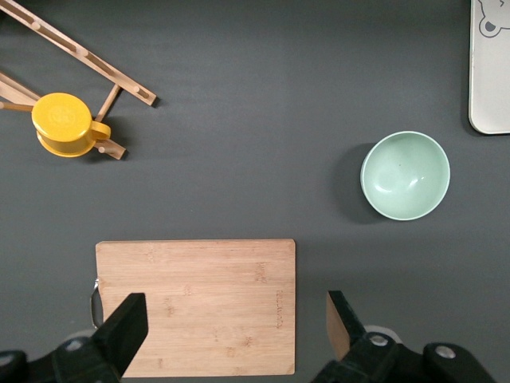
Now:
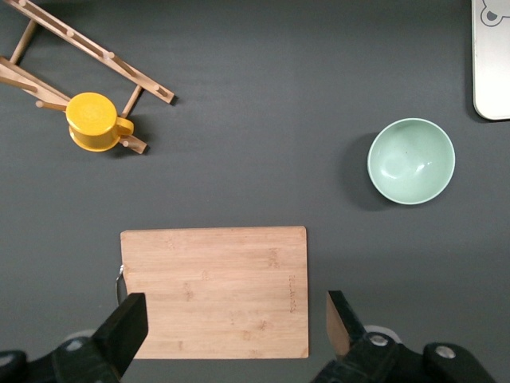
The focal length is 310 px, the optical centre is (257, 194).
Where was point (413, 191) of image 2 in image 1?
[406, 206]
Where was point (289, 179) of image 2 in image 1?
[278, 190]
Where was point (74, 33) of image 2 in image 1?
[41, 26]
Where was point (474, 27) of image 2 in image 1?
[472, 37]
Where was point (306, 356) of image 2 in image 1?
[292, 372]
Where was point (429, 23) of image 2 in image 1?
[428, 31]
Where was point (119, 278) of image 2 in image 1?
[93, 293]
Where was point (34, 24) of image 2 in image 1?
out of view
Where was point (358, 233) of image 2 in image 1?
[348, 247]
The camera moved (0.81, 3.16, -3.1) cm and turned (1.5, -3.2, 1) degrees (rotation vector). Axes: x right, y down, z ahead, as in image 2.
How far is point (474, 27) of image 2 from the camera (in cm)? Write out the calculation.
Same point in image 1: (472, 37)
Lens distortion: small
Without the rotation = (472, 37) rotated by (-1.5, 3.2, -1) degrees = (493, 37)
Parallax in x = 493 − 474 = 19 px
Pixels from centre = 493 − 257 = 236 px
Depth = (focal length × move right − pixels from centre × move ahead) / parallax = (310 × 0.81 − 236 × (-3.1)) / 19 = (251.1 − (-731.6)) / 19 = 982.7 / 19 = 51.7 cm
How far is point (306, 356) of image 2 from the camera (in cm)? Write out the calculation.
Same point in image 1: (292, 372)
Lens distortion: small
Without the rotation = (292, 372) rotated by (-1.5, 3.2, -1) degrees = (314, 384)
Parallax in y = 384 − 356 = 28 px
Pixels from centre = 384 − 194 = 190 px
Depth = (focal length × move down − pixels from centre × move ahead) / parallax = (310 × 3.16 − 190 × (-3.1)) / 28 = (979.6 − (-589)) / 28 = 1568.6 / 28 = 56.0 cm
